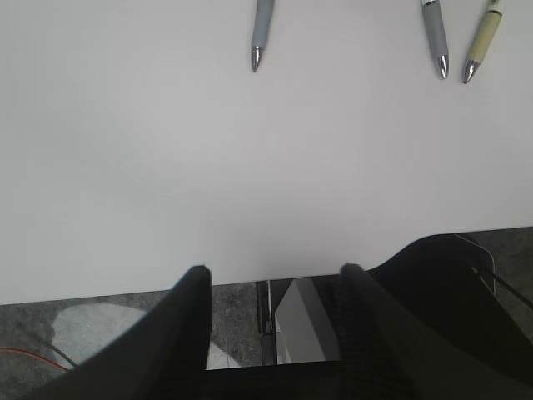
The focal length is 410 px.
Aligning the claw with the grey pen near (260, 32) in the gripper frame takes 1 centimetre left and 7 centimetres up.
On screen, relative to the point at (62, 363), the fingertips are higher.
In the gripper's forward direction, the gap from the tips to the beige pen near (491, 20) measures 23 centimetres.
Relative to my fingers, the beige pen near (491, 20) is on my right.
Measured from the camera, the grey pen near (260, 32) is 30 centimetres away.
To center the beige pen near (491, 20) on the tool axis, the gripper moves 16 centimetres right and 8 centimetres up.
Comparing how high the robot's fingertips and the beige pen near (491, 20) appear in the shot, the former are lower.
